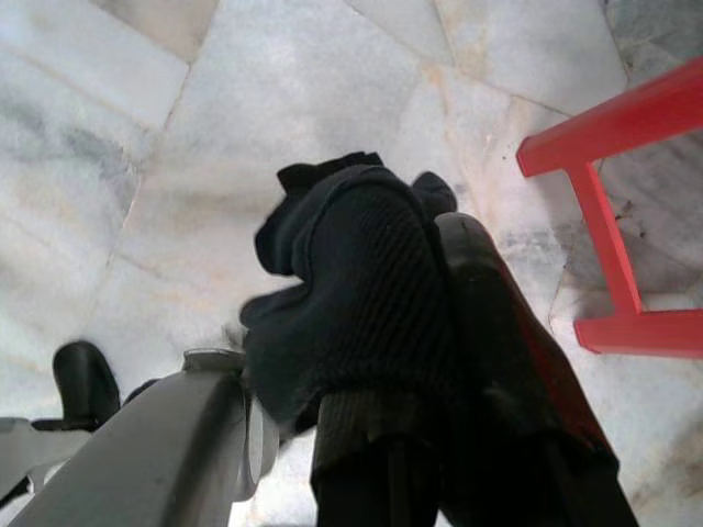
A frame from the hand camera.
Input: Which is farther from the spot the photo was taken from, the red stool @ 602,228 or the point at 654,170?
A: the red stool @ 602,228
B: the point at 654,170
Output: B
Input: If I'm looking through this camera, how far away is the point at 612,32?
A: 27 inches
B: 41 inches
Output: A
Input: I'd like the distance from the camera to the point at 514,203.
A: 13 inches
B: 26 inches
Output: B
